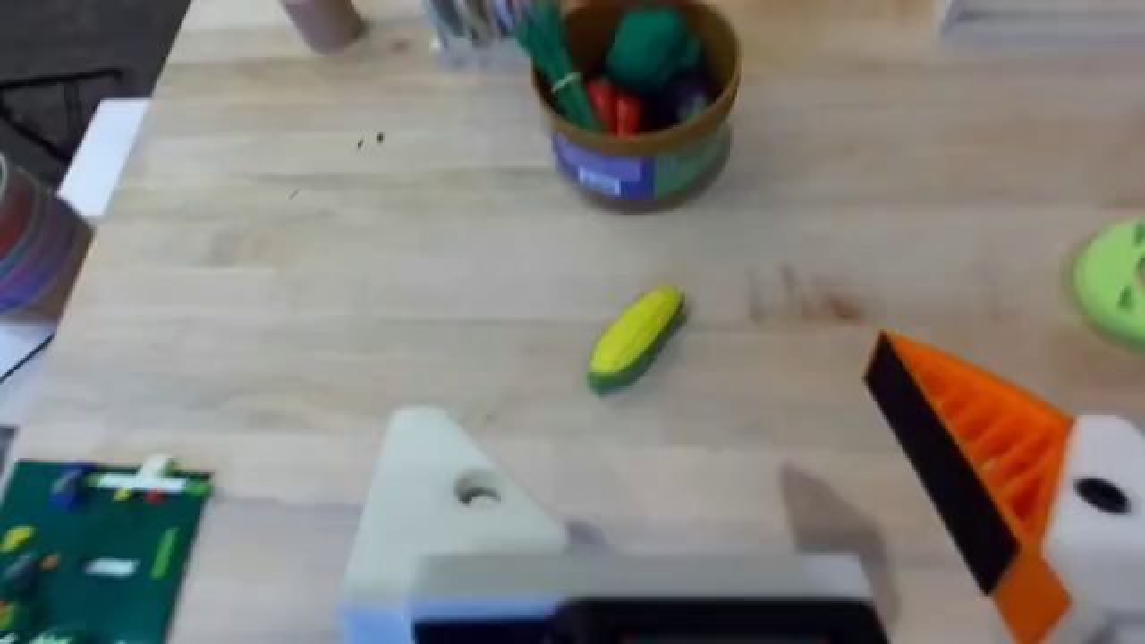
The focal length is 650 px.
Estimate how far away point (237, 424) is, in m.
0.477
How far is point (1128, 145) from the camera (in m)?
0.459
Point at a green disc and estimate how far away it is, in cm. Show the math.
Location: (1111, 260)
Endpoints: (1108, 228), (1108, 333)
Size in the image = 333 - 228 = 105 px
True size ≈ 6.9 cm
Distance = focal length * true size / size in the image = 650 * 6.9 / 105 = 42.7 cm
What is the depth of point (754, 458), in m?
0.411
